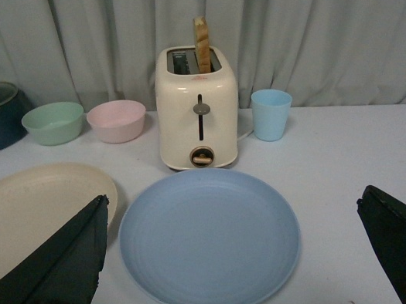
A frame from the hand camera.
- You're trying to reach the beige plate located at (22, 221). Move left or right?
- My answer: left.
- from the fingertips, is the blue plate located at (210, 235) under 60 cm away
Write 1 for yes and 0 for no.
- 1
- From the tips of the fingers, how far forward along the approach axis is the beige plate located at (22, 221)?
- Around 0.230 m forward.
